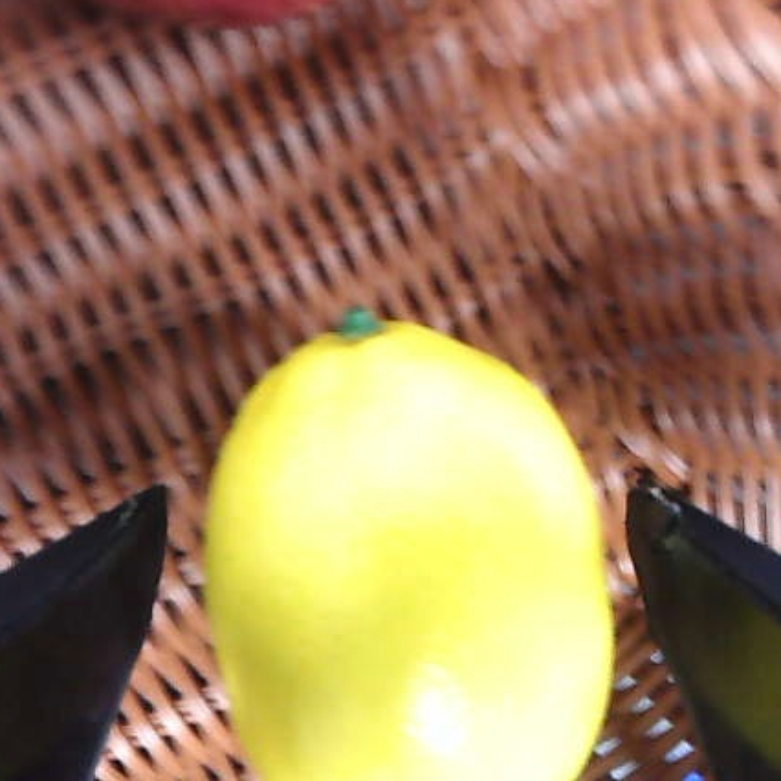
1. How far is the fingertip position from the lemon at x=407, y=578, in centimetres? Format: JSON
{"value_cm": 3.0}
